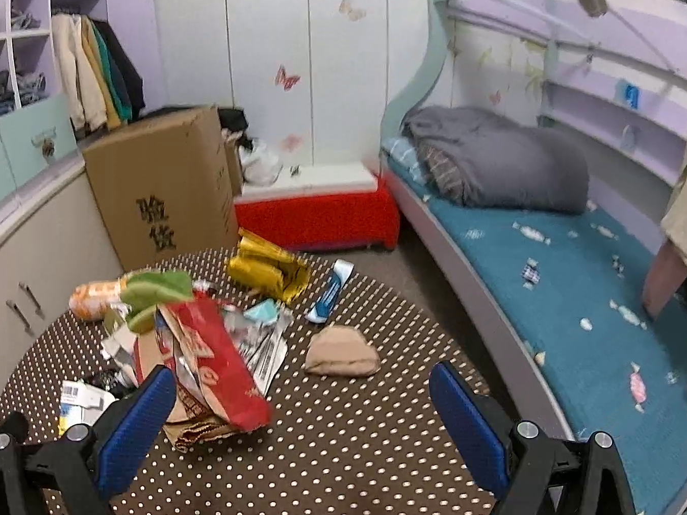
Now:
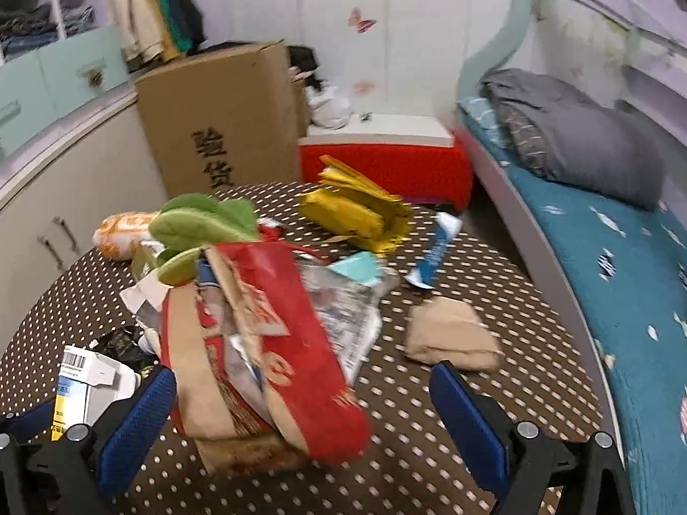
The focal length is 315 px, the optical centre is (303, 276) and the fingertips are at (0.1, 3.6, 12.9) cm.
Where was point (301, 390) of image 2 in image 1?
[224, 387]
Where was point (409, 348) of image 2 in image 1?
[306, 364]
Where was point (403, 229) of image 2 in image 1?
[306, 278]
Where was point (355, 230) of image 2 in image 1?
[265, 285]
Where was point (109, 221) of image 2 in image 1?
[81, 289]
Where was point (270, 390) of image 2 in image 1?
[204, 386]
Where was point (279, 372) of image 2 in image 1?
[209, 378]
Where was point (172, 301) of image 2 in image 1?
[140, 344]
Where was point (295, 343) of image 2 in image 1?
[219, 362]
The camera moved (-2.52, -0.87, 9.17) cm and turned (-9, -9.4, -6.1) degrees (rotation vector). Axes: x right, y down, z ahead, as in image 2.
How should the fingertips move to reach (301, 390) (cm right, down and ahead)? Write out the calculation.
In image 1: (224, 387)
Lens distortion: small
Corrected for the turn = (224, 387) rotated by (9, 9.4, 6.1) degrees = (271, 326)
Disparity in y = 326 - 390 = -64 px
Pixels from centre = 326 - 276 = 50 px
Depth = (focal length * move down - pixels from centre * move ahead) / disparity = (315 * (-0.87) - 50 * 9.17) / (-64) = (-274.05 - 458.5) / (-64) = -732.55 / (-64) = 11.4 cm
Right of the camera: about -0.1 cm
Down from the camera: about 4.4 cm
Offset = (right, down, depth) - fingertips = (-0.1, 4.4, 11.4) - (0.1, 3.6, 12.9) = (-0.2, 0.8, -1.5) cm
Between the fingers? yes
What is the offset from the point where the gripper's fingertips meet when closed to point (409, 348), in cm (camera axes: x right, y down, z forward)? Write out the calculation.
In image 1: (306, 364)
Lens distortion: too large to triangulate
Estimated depth: about 19.6 cm
Right of the camera: about 7.0 cm
Down from the camera: about 4.7 cm
Offset = (right, down, depth) - fingertips = (7.0, 4.7, 19.6) - (0.1, 3.6, 12.9) = (6.9, 1.1, 6.7) cm
Between the fingers? no
